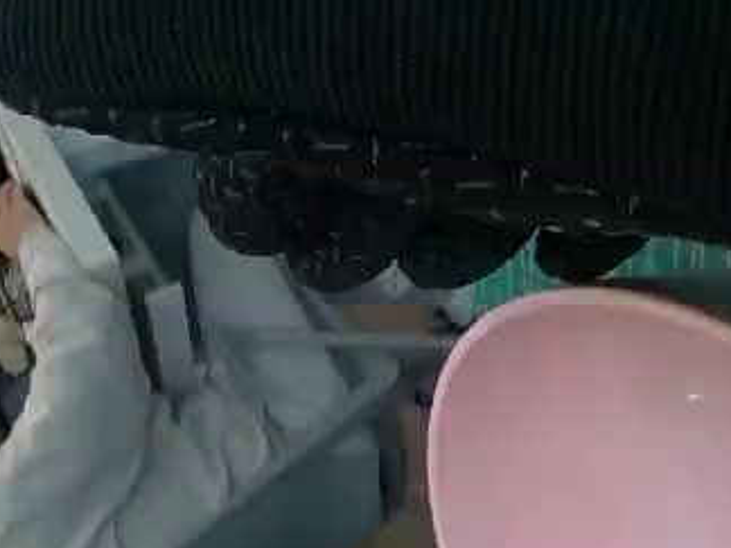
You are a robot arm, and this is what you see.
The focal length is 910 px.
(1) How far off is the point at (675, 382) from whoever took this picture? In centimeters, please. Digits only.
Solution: 13.9
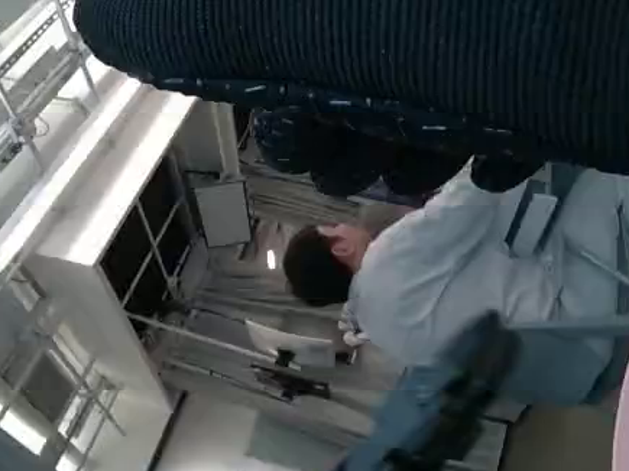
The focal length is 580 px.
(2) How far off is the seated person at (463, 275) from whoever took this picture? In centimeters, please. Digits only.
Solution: 106.5
